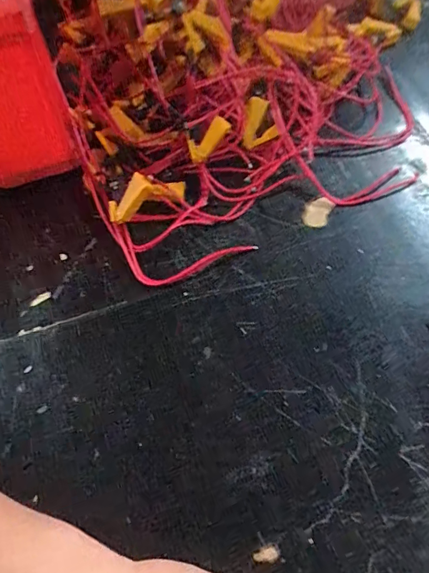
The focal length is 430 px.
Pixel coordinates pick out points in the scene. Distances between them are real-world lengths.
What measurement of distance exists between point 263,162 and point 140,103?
0.402 ft

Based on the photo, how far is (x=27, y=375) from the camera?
0.978 feet

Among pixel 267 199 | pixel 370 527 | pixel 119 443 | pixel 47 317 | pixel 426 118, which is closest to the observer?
pixel 370 527

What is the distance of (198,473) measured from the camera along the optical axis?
0.27 m

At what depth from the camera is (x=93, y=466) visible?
27.2cm

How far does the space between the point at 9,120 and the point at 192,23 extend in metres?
0.17

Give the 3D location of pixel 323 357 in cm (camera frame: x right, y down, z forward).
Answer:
(7.8, 5.1, 30.2)

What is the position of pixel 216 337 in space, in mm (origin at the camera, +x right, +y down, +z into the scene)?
(1, 37, 312)

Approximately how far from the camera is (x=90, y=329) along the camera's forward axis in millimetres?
314

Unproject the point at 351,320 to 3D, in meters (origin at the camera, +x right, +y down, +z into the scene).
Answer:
(0.101, 0.025, 0.314)

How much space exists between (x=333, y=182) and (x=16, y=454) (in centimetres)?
31.8

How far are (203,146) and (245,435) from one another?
228 mm

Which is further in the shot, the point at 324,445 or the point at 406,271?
the point at 406,271

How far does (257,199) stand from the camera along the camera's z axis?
36.2cm

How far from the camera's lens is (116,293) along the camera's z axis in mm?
323

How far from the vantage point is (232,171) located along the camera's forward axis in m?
0.36

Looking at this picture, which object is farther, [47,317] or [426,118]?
[426,118]

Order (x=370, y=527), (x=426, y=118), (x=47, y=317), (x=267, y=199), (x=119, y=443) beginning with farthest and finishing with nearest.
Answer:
(x=426, y=118), (x=267, y=199), (x=47, y=317), (x=119, y=443), (x=370, y=527)

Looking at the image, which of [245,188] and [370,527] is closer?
[370,527]

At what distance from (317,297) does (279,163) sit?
0.416 feet

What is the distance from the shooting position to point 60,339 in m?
0.31

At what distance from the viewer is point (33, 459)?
0.892 ft

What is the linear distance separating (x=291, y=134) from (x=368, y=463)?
26.8cm
